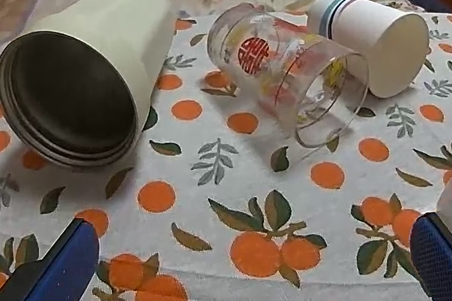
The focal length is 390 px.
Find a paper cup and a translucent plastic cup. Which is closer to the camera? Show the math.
Paper cup: pixel (390, 38), depth ≈ 25.9 cm
Translucent plastic cup: pixel (303, 78), depth ≈ 21.3 cm
Compare the depths: 21.3 < 25.9
Closer: translucent plastic cup
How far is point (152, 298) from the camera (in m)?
0.16
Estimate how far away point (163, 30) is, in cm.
25.9
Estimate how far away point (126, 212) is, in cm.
19.8
